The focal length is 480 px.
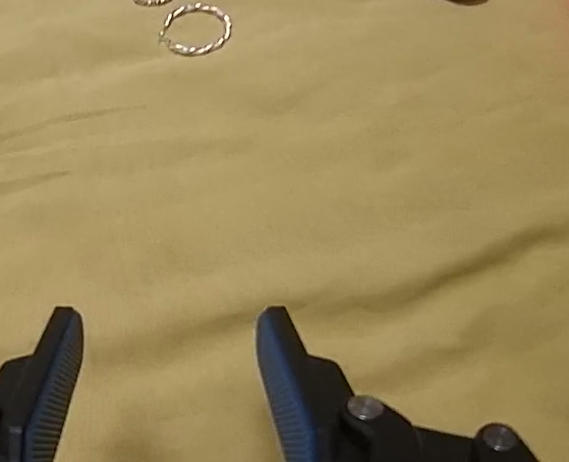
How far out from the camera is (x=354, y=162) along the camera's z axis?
8.33 inches

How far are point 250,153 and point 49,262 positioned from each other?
0.102 metres

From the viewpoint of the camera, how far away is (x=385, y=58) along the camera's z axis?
0.241 metres

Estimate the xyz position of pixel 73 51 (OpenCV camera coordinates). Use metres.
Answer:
(-0.116, -0.102, 0.234)

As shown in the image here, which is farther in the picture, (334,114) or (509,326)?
(334,114)

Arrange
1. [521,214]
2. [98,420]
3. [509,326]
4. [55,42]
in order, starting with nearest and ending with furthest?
1. [98,420]
2. [509,326]
3. [521,214]
4. [55,42]

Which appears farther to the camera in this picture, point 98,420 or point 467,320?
point 467,320

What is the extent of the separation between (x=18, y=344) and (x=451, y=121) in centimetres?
22.6

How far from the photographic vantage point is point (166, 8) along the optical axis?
25.1 centimetres

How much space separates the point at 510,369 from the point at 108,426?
6.30 inches

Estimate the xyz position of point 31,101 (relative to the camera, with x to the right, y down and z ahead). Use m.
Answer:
(-0.132, -0.069, 0.218)

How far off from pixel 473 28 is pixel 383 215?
0.497 feet

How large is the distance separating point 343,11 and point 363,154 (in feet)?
0.332

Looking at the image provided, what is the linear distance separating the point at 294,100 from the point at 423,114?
0.217 ft

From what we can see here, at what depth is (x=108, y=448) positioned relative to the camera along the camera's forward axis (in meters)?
0.157

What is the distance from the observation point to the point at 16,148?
0.679 ft

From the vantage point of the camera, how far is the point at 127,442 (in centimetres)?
15.8

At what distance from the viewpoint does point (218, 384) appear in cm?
16.9

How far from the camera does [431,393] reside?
17.0cm

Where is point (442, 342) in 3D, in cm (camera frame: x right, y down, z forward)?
(6.4, 4.4, 17.8)

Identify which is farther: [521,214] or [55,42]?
[55,42]

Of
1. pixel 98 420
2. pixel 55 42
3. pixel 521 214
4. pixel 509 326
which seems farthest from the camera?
pixel 55 42

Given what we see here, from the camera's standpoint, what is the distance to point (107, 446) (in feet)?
0.514
